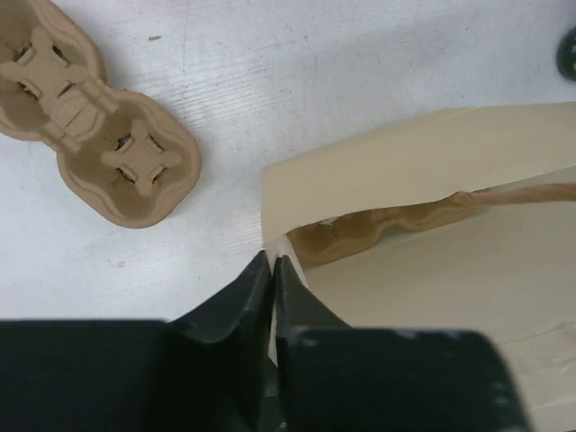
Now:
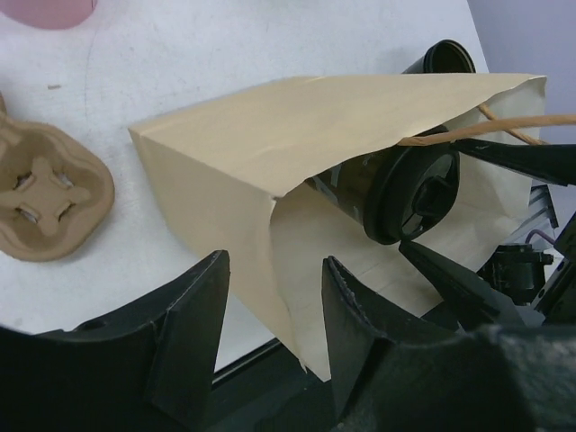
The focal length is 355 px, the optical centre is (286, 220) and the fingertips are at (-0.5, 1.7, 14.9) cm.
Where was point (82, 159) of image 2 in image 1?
[171, 133]
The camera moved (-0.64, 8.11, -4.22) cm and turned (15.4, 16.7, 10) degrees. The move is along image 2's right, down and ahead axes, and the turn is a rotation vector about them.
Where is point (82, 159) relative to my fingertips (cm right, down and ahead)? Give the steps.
In image 1: (171, 133)
Lens distortion: small
With the camera's turn undone = (171, 133) rotated by (-15.4, -16.7, -10) degrees = (38, 258)
Parallax in y = 258 - 159 = 99 px
Pixels from centre = 258 - 220 = 38 px
Depth = (focal length × move down - pixels from centre × move ahead) / parallax = (355 × 8.11 - 38 × (-4.22)) / 99 = (2879.05 - (-160.36)) / 99 = 3039.41 / 99 = 30.7 cm
Right of the camera ≈ -17.8 cm
Down from the camera ≈ -5.3 cm
Offset = (right, down, depth) - fingertips = (-17.8, -5.3, 30.7) - (-0.5, 1.7, 14.9) = (-17.3, -7.0, 15.8) cm
Between the fingers? no
